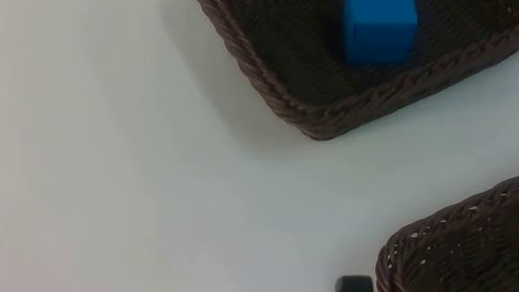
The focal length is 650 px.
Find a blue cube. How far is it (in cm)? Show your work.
Position in the image: (381, 11)
Edge pixels: (344, 19), (416, 19)
Span in the image = 416 - 344 = 72 px
Physical span ≈ 5.6 cm
Distance from the camera = focal length * physical span / span in the image = 650 * 5.6 / 72 = 50.6 cm
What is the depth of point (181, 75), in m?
0.532
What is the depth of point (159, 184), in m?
0.474
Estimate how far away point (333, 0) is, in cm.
57.2
